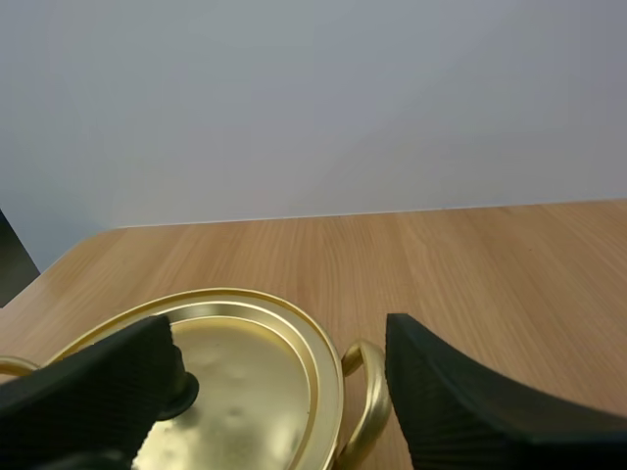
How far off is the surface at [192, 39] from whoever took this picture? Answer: 39 cm
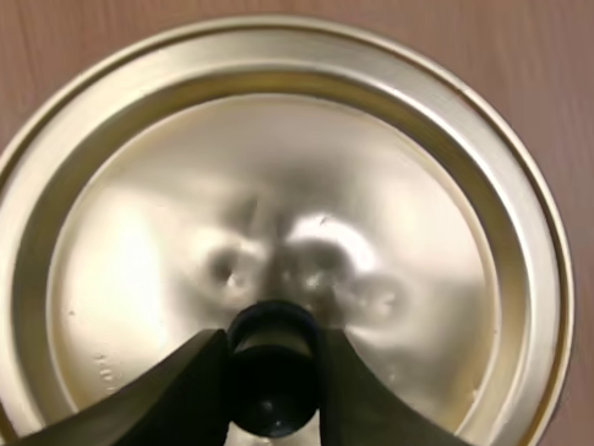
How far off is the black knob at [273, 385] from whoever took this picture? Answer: 11 cm
